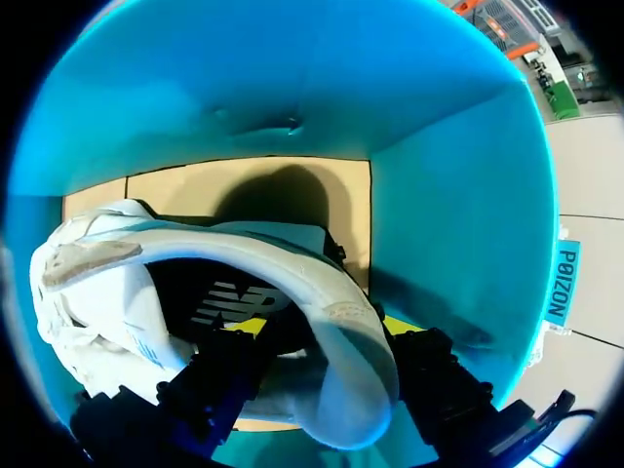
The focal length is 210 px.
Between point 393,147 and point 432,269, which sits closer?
point 432,269

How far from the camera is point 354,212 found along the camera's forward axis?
6.23 inches

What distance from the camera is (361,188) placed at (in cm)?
15.8

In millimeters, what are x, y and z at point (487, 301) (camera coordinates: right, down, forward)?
(65, 25, 60)

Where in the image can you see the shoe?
[97, 283]

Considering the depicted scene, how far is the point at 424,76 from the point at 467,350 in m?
0.112

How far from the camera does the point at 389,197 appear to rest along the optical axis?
0.438 ft

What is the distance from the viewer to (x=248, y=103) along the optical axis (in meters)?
0.066

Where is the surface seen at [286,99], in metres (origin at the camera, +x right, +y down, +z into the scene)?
(-0.016, -0.056, 0.068)

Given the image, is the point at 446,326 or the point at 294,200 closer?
the point at 446,326

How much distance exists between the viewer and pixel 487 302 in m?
0.060

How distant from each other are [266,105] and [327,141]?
5.4 centimetres

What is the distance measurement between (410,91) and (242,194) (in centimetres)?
12.3

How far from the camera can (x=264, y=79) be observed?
0.052 metres

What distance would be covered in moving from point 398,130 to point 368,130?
0.017 meters

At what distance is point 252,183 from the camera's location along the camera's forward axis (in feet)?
0.450

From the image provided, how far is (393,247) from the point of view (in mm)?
133

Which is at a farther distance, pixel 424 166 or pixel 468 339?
pixel 424 166
